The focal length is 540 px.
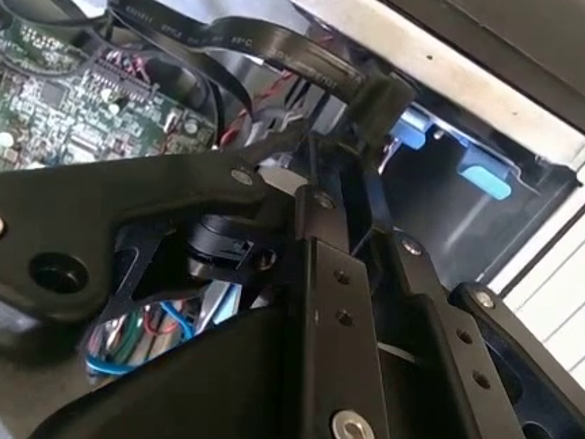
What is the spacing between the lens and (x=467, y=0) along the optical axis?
0.398 ft

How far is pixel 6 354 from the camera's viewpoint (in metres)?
0.069

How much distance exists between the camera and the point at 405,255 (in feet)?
0.390

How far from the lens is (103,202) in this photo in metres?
0.086

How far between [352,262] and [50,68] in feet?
0.805

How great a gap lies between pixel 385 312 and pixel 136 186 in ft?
0.181

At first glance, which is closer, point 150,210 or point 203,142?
point 150,210

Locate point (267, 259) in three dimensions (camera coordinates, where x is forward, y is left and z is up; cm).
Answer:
(11.5, 0.5, -0.8)

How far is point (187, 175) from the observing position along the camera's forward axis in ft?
0.338

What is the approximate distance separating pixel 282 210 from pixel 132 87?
0.196 meters

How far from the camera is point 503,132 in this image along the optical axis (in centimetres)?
13.8

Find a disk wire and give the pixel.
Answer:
[378, 100]

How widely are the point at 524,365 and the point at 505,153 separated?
0.074 m

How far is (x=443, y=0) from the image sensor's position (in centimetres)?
12.2

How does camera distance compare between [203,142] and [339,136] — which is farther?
[203,142]

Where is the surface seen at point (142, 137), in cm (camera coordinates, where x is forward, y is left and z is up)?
(30.1, 8.3, 4.6)

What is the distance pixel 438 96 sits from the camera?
146 mm

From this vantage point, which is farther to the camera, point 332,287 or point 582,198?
point 582,198
